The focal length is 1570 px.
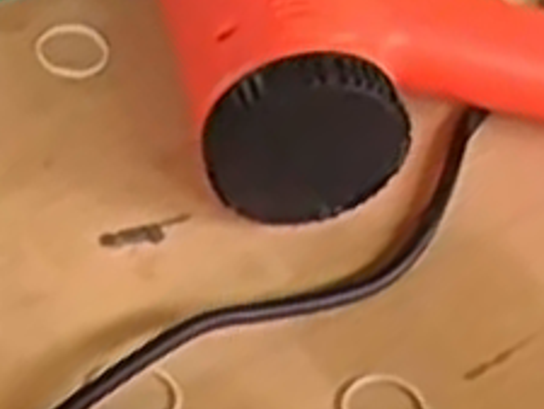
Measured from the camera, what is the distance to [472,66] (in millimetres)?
598

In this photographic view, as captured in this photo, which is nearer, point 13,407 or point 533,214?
point 13,407

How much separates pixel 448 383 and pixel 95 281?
121mm

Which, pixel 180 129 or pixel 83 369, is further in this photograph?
pixel 180 129

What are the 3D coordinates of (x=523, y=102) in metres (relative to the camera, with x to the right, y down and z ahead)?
(0.095, -0.039, 0.606)

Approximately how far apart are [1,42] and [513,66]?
19.6 cm

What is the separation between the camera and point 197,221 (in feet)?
1.820

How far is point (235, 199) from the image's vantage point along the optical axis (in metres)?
0.543

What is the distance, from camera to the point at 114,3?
24.61 inches

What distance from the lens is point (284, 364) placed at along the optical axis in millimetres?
513

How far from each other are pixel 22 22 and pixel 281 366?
0.620 feet

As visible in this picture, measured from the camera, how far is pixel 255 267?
0.550 meters

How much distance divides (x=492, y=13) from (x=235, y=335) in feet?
0.568

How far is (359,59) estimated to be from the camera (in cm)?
52.2

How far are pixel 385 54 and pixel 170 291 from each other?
119 mm

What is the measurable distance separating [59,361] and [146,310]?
36 mm

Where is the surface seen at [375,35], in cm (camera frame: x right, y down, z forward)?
(3.7, -6.1, 56.6)

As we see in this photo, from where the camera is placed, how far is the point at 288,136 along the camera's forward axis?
20.75 inches

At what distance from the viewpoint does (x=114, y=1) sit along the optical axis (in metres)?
0.625

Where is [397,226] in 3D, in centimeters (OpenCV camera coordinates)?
(4.4, 0.8, 56.8)
